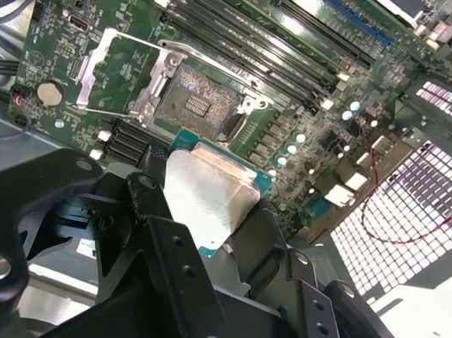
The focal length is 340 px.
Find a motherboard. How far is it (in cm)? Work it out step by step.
Location: (297, 85)
Edge pixels: (34, 121), (395, 121)
Apparent span = 395 − 34 = 361 px
Physical span ≈ 31.4 cm
Distance = focal length × physical span / apparent span = 340 × 31.4 / 361 = 29.6 cm
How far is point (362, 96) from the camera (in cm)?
28.2
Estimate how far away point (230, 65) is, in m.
0.270
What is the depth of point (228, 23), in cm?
25.2
